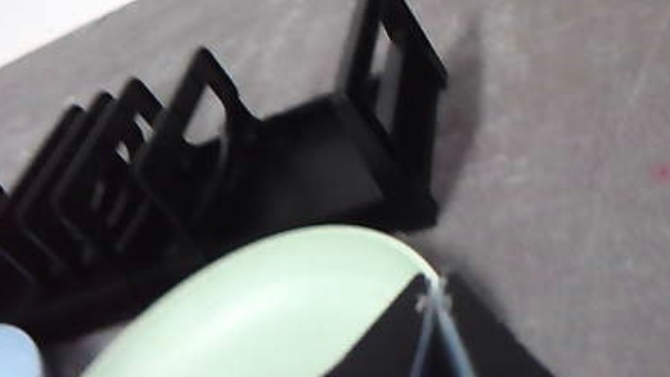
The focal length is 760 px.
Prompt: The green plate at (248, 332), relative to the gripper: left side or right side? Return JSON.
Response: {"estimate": "left"}

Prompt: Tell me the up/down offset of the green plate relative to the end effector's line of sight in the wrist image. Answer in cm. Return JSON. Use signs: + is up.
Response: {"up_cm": -12.4}

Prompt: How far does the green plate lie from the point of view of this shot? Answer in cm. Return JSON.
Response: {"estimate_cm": 33.3}

